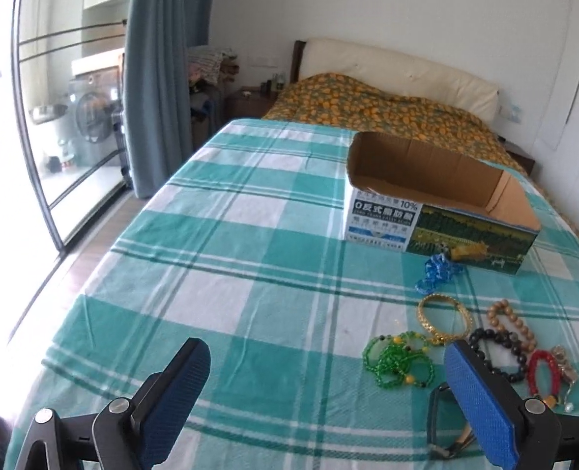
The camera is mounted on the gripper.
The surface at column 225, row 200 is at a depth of 18.0 in.
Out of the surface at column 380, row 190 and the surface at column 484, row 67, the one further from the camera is the surface at column 484, row 67.
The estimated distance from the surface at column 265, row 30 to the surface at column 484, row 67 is 73.9 in.
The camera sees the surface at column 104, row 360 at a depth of 9.1 in.
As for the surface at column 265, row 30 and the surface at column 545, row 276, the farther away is the surface at column 265, row 30.
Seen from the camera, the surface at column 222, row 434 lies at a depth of 7.7 in.
